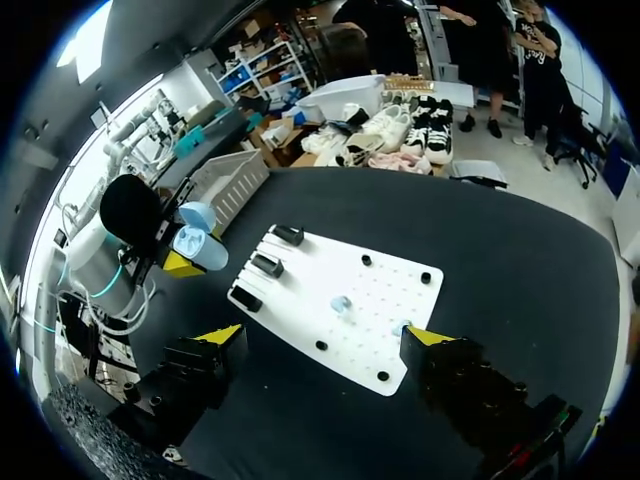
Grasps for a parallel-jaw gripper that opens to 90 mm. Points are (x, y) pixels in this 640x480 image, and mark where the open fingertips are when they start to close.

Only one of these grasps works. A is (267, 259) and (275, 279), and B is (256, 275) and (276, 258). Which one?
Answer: B

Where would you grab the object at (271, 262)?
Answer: [[265, 281], [279, 258]]

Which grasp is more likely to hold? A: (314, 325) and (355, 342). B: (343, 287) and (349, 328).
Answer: B

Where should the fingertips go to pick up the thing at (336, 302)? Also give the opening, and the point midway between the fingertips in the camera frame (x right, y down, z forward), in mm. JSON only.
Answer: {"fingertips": [[321, 303], [367, 311]], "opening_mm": 59, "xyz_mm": [22, 67, 242]}

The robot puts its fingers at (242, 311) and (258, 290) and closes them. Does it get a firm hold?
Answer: Yes

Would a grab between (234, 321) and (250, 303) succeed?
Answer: No

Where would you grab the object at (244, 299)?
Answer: [[242, 312], [257, 289]]

